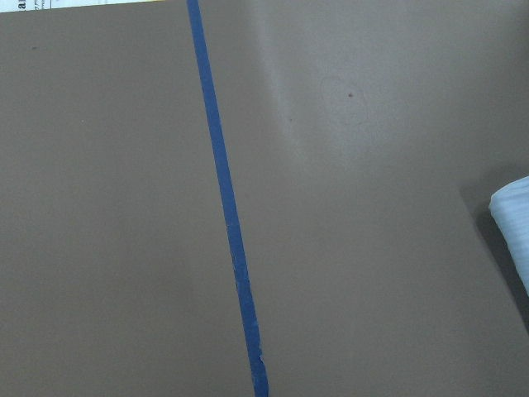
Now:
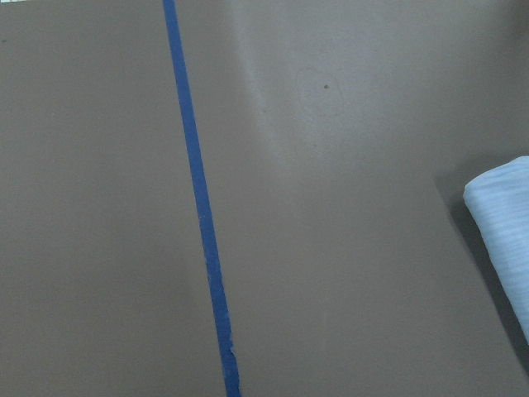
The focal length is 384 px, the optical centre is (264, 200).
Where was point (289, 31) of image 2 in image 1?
[314, 40]
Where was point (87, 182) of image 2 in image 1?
[115, 188]
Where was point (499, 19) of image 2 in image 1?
[521, 30]
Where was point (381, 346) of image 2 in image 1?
[408, 356]
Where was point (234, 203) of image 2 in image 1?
[261, 210]
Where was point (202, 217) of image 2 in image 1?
[229, 224]
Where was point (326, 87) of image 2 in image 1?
[350, 95]
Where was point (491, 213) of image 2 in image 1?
[517, 224]
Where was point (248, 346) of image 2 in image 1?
[276, 354]
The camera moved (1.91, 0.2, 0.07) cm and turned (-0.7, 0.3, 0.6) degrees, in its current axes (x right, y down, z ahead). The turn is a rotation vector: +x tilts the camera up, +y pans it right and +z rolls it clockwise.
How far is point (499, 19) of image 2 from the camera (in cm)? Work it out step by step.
Same point in image 1: (521, 30)
Lens distortion: small
With the camera's turn undone = (521, 30) rotated by (0.7, -0.3, -0.6) degrees = (518, 22)
Parallax in x = 518 − 499 = 19 px
Pixels from centre = 518 − 264 = 254 px
Depth = (focal length × move right − pixels from centre × move ahead) ÷ parallax = (384 × 1.91 − 254 × 0.07) ÷ 19 = (733.44 − 17.78) ÷ 19 = 715.66 ÷ 19 = 37.7 cm
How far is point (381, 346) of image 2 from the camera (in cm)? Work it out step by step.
Same point in image 1: (408, 356)
Lens distortion: small
With the camera's turn undone = (408, 356) rotated by (0.7, -0.3, -0.6) degrees = (407, 349)
Parallax in x = 407 − 381 = 26 px
Pixels from centre = 407 − 264 = 143 px
Depth = (focal length × move right − pixels from centre × move ahead) ÷ parallax = (384 × 1.91 − 143 × 0.07) ÷ 26 = (733.44 − 10.01) ÷ 26 = 723.43 ÷ 26 = 27.8 cm
